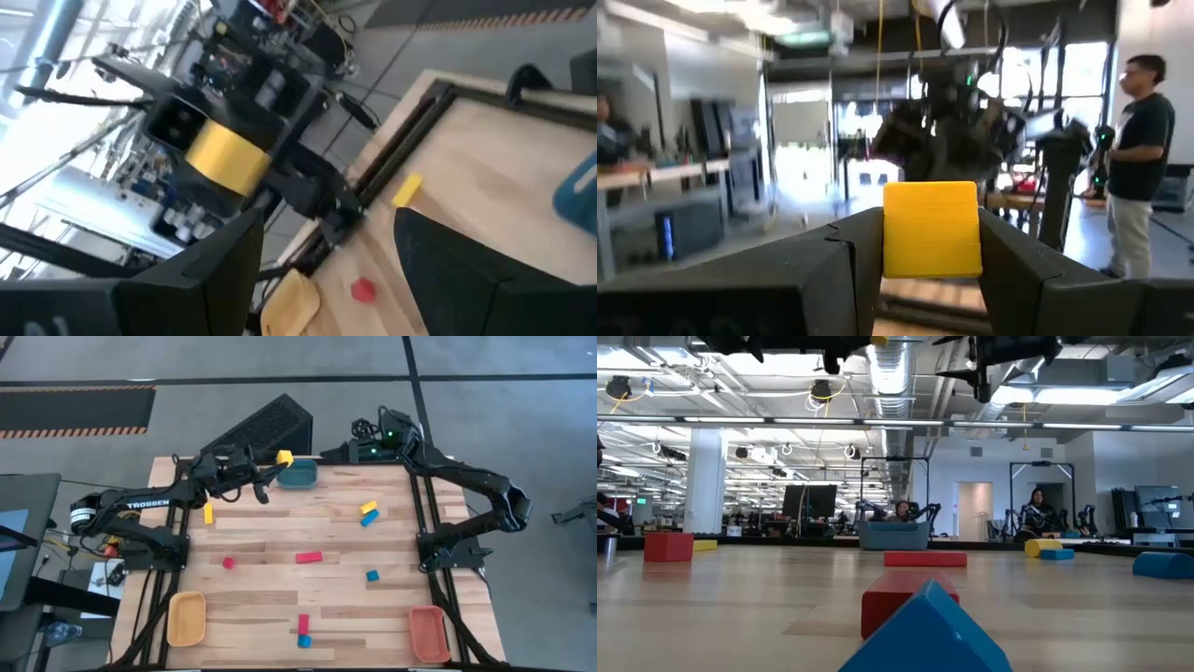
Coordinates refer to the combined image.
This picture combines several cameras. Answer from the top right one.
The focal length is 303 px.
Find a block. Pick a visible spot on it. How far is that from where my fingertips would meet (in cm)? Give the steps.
Where the fingertips would meet: pixel (926, 224), depth ≈ 11.0 cm
Block: pixel (930, 230), depth ≈ 9.2 cm
Forward = object depth - fingertip depth = 9.2 - 11.0 = -1.8 cm
Right of the fingertips ≈ 0.0 cm
Down from the fingertips ≈ -0.1 cm
Distance = √(forward² + right² + down²) = √((-1.8)² + 0.0² + (-0.1)²) = 1.8 cm
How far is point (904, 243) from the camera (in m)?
0.091
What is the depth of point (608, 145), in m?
2.645
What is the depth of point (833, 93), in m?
4.753
